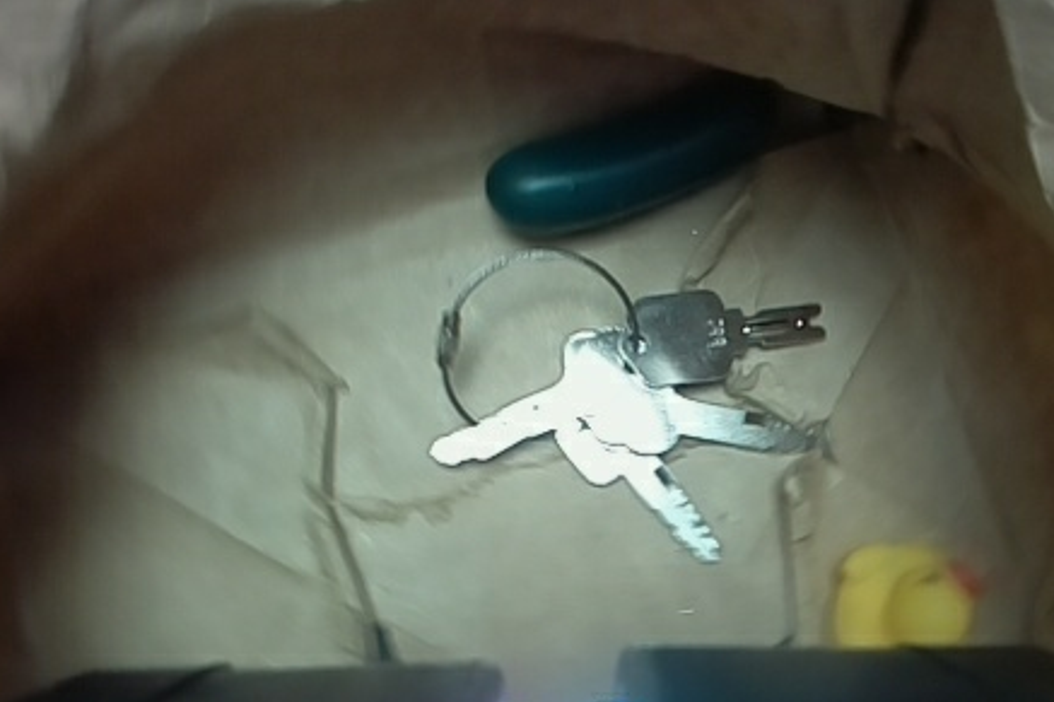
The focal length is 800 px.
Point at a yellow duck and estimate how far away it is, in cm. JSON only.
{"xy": [905, 592], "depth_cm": 19.9}
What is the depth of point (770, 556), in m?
0.206
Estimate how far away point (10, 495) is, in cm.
20.6
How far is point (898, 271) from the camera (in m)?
0.205
